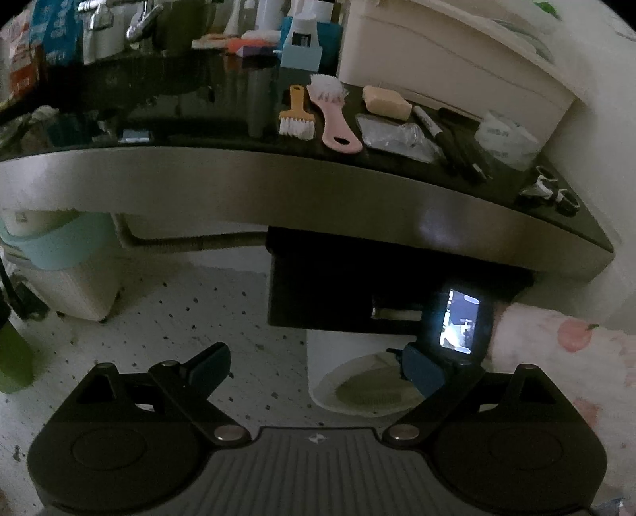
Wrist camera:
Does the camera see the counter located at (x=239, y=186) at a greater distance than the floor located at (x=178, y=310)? no
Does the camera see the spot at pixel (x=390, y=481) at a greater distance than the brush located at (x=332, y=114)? no
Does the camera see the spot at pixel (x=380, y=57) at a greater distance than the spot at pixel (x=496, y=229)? yes
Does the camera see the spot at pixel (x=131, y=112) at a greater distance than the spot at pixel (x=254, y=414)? no
